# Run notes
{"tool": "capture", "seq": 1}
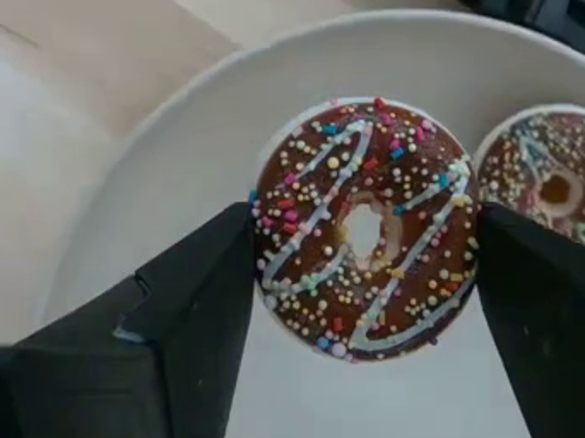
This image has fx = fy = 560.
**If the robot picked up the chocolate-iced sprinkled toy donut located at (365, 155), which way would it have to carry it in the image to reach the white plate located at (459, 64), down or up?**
Up.

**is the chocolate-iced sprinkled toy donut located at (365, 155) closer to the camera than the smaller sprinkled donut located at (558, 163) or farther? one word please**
Closer.

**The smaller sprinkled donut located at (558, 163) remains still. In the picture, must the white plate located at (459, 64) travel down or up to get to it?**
Down.

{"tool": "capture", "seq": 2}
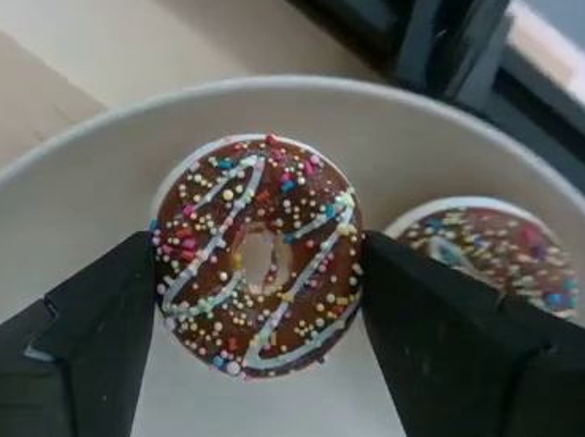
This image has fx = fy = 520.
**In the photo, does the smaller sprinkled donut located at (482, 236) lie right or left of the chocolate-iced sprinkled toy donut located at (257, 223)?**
Right.

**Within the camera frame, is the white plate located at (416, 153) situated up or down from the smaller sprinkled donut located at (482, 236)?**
Up.

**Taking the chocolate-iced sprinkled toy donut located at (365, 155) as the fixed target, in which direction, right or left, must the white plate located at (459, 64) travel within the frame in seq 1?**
Left.

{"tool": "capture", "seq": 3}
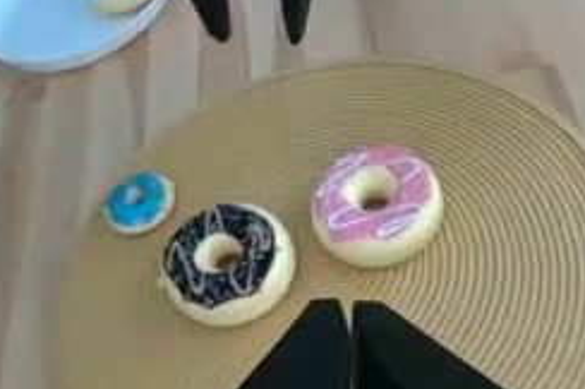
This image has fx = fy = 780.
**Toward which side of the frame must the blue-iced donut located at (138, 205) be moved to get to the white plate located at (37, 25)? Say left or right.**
Left.

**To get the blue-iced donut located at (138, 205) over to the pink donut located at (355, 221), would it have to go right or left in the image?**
Right.

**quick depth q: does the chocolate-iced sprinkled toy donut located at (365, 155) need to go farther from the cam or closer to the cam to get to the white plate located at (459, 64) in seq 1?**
Farther.

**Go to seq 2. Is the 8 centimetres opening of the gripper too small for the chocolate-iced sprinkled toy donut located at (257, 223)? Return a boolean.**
False

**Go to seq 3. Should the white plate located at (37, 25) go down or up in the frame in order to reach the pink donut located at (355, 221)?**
Down.

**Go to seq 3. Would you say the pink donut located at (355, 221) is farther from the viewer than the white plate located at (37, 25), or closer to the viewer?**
Closer.

